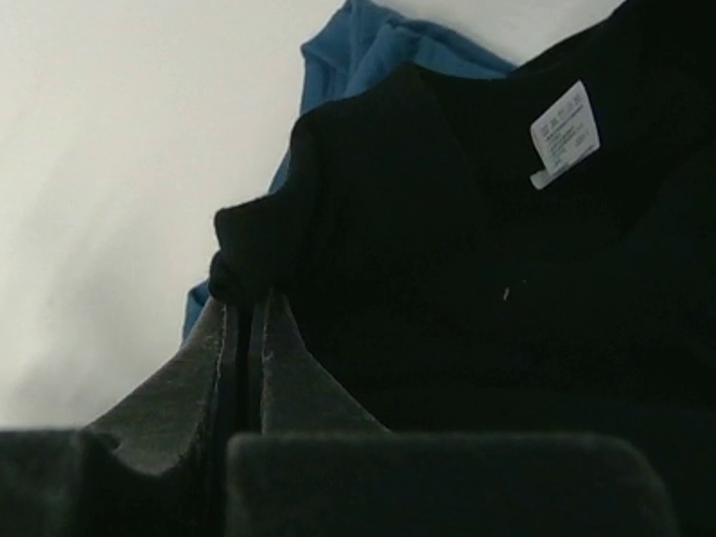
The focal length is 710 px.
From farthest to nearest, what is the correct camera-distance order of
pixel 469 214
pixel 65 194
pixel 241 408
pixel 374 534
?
1. pixel 65 194
2. pixel 469 214
3. pixel 241 408
4. pixel 374 534

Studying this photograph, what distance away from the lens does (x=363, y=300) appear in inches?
8.82

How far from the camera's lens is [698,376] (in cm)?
27.5

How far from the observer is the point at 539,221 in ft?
0.891

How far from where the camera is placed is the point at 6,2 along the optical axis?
16.85 inches

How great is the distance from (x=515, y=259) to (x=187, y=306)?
0.692 feet

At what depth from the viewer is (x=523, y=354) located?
0.832ft

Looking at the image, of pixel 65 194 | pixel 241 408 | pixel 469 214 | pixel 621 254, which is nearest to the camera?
pixel 241 408

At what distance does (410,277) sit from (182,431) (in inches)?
6.34

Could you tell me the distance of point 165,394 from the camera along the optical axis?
0.293 feet

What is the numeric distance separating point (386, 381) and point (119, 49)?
284mm

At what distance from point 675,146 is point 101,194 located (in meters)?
0.310

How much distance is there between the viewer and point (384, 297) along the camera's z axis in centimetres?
22.9

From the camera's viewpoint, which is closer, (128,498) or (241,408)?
(128,498)

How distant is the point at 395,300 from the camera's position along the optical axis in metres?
0.232

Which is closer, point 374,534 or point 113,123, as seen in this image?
point 374,534

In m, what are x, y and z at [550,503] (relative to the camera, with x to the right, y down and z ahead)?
(0.009, 0.011, 0.034)

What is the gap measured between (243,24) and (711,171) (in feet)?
0.784

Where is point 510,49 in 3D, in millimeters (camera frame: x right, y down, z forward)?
(71, -103, 332)

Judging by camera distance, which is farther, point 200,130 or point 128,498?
point 200,130

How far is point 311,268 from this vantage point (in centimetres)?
19.7

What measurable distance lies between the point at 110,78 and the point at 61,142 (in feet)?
0.179

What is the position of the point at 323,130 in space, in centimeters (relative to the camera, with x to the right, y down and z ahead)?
(-1.0, -4.0, 20.0)
